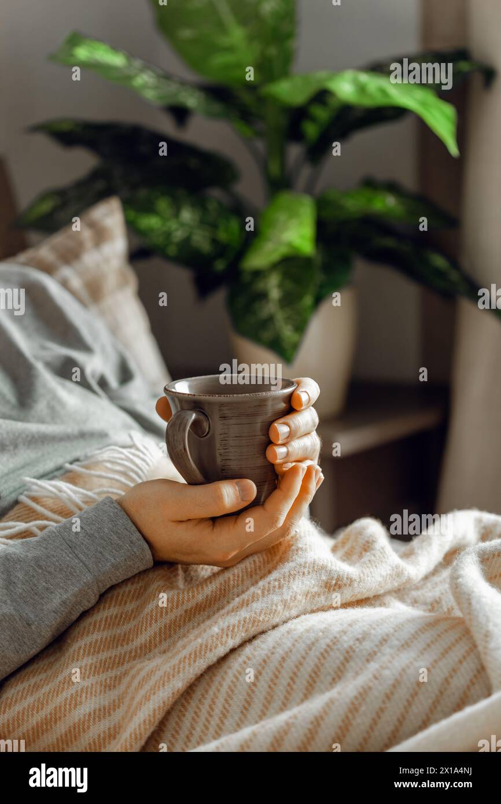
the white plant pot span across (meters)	0.17
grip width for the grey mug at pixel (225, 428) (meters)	0.08
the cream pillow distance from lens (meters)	1.42
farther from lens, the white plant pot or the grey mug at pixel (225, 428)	white plant pot
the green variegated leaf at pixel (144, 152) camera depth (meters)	1.72
